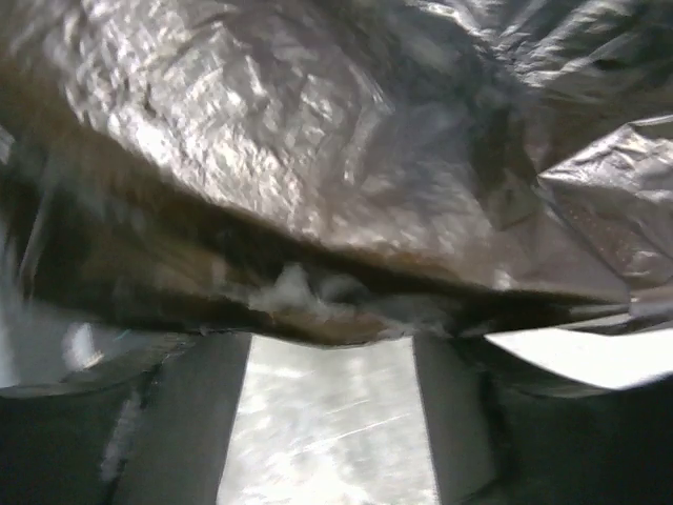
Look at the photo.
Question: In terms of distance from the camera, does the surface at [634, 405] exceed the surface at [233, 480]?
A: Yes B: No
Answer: B: No

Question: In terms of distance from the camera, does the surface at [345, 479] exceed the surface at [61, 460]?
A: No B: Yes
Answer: B: Yes

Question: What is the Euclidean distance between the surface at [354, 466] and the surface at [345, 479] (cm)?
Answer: 1.3 cm.

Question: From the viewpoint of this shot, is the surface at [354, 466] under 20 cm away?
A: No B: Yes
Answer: A: No

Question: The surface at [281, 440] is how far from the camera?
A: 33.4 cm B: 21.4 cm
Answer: A: 33.4 cm

